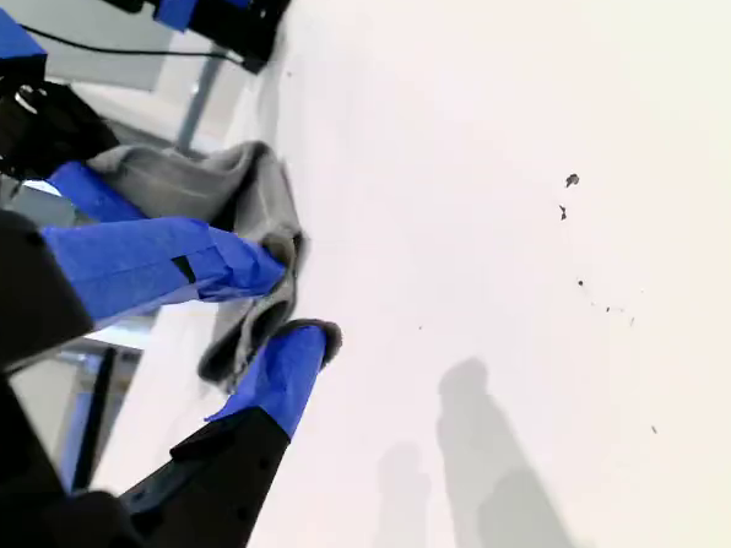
- Which of the surface at (443, 70) or the surface at (687, 525) is the shorter distance from the camera?
- The closer one is the surface at (687, 525).
- Which of the surface at (590, 98) or the surface at (699, 172) is the shorter distance from the camera?
- The closer one is the surface at (699, 172).
- Which of the surface at (494, 467) or the surface at (635, 353) is the shorter distance from the camera?
- The closer one is the surface at (635, 353).
- From where this photo was taken, how far away is the surface at (637, 130) in cm?
- 13.5 cm, roughly.
- What's the 3D distance the surface at (590, 98) to the surface at (443, 70) in cm?
- Close to 9.8 cm.
- Checking: how far is the surface at (635, 353) from the surface at (637, 130) in cm?
- I get 5.5 cm.
